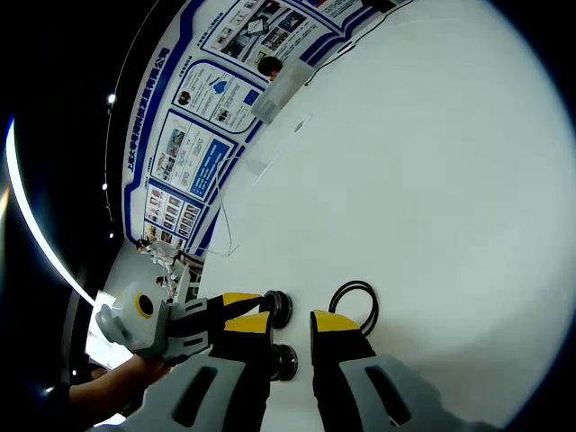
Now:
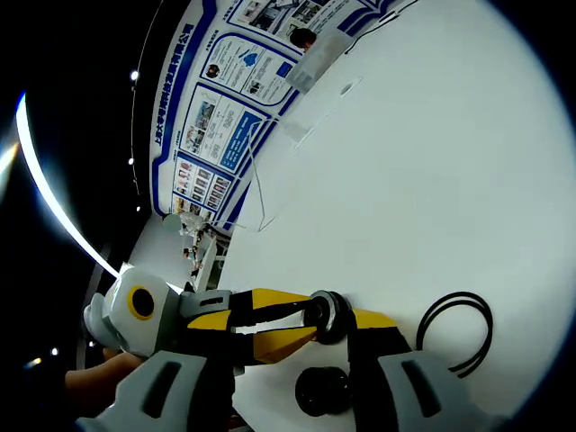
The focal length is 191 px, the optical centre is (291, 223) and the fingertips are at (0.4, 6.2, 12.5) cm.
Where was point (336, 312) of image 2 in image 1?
[279, 303]
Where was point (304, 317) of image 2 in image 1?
[260, 310]
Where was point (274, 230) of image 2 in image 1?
[241, 254]
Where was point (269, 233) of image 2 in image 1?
[237, 257]
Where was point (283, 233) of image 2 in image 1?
[247, 255]
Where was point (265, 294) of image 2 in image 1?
[232, 296]
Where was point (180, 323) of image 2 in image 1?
[170, 324]
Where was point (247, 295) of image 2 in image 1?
[219, 298]
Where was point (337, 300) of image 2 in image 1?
[280, 296]
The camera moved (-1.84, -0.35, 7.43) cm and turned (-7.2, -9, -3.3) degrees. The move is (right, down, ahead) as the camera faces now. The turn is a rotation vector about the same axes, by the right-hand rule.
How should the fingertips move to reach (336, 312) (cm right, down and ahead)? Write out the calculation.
Same point in image 1: (279, 303)
Lens distortion: small
Without the rotation = (279, 303) rotated by (7.2, 9, 3.3) degrees = (305, 276)
Disparity in y = 276 − 312 = -36 px
Pixels from centre = 276 − 223 = 53 px
Depth = (focal length × move down − pixels from centre × move ahead) ÷ disparity = (191 × (-0.35) − 53 × 7.43) ÷ (-36) = (-66.85 − 393.79) ÷ (-36) = -460.64 ÷ (-36) = 12.8 cm
Right of the camera ≈ 3.3 cm
Down from the camera ≈ 6.6 cm
From the fingertips = (right, down, depth) − fingertips = (3.3, 6.6, 12.8) − (0.4, 6.2, 12.5) = (2.9, 0.4, 0.3) cm
Between the fingers? maybe
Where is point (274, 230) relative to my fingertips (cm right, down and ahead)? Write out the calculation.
Same point in image 1: (241, 254)
Lens distortion: small
Without the rotation = (241, 254) rotated by (7.2, 9, 3.3) degrees = (271, 227)
Disparity in x = 271 − 274 = -3 px, too small to triangulate
Depth by eye ≈ 35.8 cm
Right of the camera = (x − centre x) × depth ÷ focal length = (274 − 291) × 35.8 ÷ 191 = -3.2 cm
Down from the camera = (y − centre y) × depth ÷ focal length = (230 − 223) × 35.8 ÷ 191 = 1.3 cm
From the fingertips = (right, down, depth) − fingertips = (-3.2, 1.3, 35.8) − (0.4, 6.2, 12.5) = (-3.6, -4.9, 23.3) cm
Between the fingers? no
